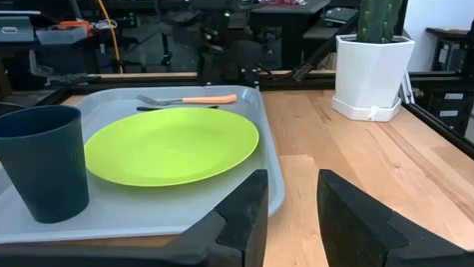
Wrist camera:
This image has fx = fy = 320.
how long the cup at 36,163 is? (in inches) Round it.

5 in

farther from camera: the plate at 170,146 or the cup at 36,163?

the plate

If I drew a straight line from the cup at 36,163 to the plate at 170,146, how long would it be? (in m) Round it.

0.20 m

